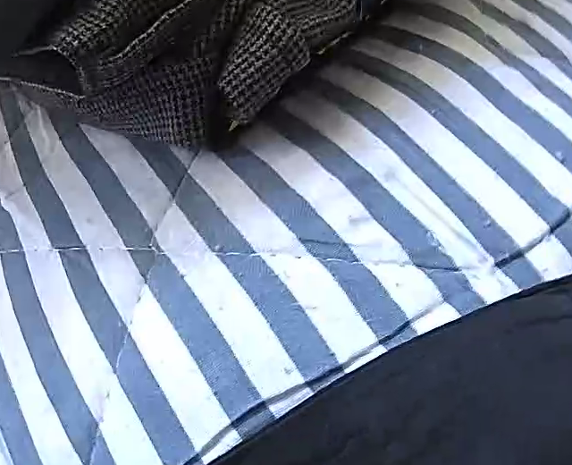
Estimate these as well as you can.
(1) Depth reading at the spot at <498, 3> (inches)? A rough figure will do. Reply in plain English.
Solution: I'd estimate 8 inches.
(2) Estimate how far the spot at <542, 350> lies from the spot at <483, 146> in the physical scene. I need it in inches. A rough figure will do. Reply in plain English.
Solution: They're about 3 inches apart.
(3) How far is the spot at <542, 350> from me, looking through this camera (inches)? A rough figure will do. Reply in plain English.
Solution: 5 inches, roughly.
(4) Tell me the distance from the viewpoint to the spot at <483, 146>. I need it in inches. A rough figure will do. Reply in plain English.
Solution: About 6 inches from the camera.
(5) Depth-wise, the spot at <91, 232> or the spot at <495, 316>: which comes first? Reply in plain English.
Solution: That's the spot at <495, 316>.
